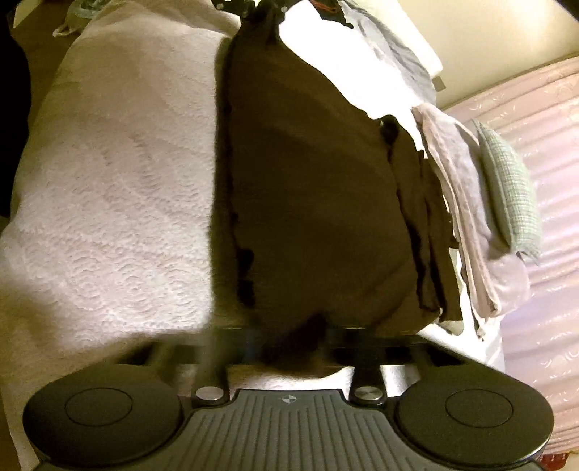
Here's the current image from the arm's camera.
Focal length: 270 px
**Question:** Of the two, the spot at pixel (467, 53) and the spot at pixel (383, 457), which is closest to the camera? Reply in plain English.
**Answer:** The spot at pixel (383, 457) is in front.

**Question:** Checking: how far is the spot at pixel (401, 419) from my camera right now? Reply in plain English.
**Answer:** That's 0.04 metres.

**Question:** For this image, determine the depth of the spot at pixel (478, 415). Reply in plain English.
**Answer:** Close to 0.04 metres.

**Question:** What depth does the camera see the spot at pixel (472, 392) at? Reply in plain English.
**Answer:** Maybe 0.04 metres.

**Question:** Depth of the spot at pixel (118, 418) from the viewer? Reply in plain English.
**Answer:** Around 0.04 metres.

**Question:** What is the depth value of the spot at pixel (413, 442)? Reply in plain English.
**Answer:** 0.04 metres or so.

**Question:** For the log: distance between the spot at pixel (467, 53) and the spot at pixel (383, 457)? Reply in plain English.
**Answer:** They're about 2.13 metres apart.

